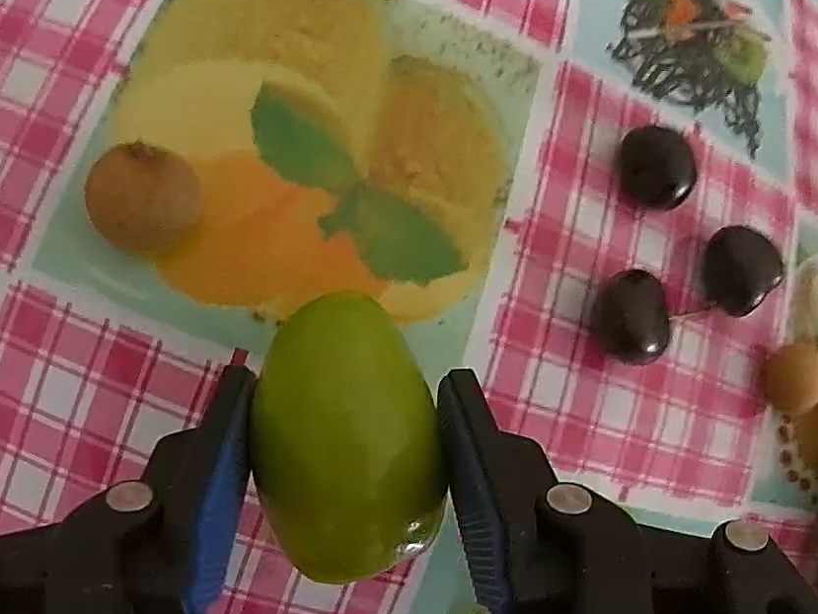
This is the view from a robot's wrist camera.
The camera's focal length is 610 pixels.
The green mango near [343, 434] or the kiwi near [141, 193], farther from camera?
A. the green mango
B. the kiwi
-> B.
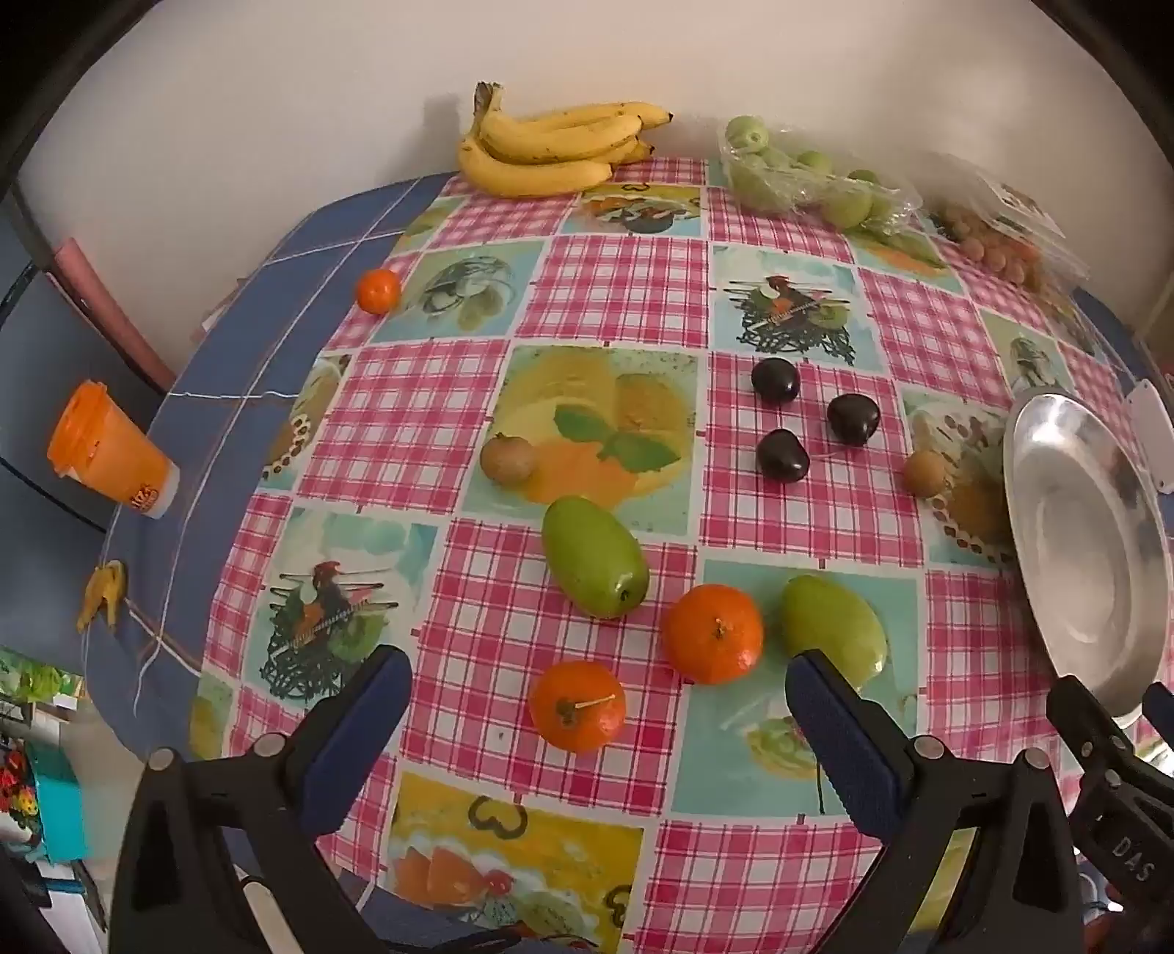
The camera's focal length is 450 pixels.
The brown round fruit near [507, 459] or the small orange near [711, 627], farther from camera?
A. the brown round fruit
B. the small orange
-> A.
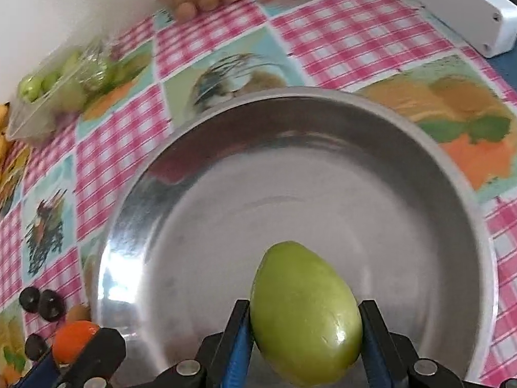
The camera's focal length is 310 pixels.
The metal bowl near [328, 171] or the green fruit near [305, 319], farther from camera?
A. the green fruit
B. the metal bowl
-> B.
